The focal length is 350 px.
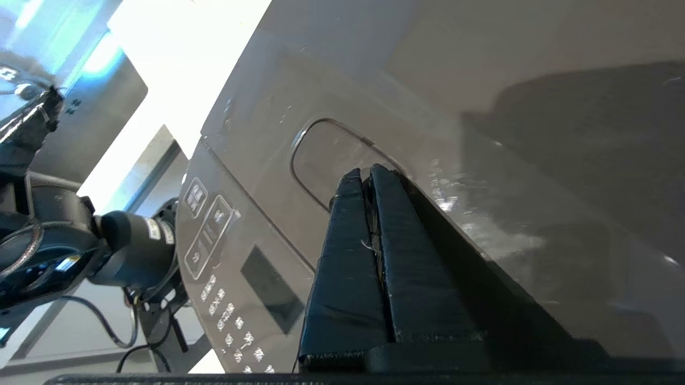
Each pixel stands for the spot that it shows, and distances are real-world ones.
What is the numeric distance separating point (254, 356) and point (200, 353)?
293 millimetres

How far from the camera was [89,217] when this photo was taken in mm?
371

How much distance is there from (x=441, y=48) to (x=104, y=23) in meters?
1.065

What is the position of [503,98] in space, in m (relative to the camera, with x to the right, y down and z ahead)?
(0.056, -0.035, 0.123)

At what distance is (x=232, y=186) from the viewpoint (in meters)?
0.209

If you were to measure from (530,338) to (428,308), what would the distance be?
55 millimetres

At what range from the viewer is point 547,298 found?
10.3cm

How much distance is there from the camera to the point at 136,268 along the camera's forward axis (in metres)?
0.403

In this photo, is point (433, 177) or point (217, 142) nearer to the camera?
point (433, 177)

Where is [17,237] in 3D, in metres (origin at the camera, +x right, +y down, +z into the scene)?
(-0.289, 0.035, 0.300)

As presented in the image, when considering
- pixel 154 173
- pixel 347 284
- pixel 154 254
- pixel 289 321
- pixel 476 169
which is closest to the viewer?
pixel 347 284

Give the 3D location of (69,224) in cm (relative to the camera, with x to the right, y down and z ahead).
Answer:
(-27.0, 2.7, 33.3)

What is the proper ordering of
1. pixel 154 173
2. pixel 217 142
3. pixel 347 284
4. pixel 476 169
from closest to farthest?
pixel 347 284 → pixel 476 169 → pixel 217 142 → pixel 154 173

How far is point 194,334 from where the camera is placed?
42.6cm

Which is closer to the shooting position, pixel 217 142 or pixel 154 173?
pixel 217 142

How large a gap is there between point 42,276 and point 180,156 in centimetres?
39.1

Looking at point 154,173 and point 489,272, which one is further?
point 154,173

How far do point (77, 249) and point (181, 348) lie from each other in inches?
6.56

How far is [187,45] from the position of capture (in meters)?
0.622

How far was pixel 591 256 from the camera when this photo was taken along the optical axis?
9.9 centimetres

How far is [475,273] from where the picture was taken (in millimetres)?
116

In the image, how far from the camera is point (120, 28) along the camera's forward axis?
80.1cm

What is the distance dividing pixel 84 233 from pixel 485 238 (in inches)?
15.30
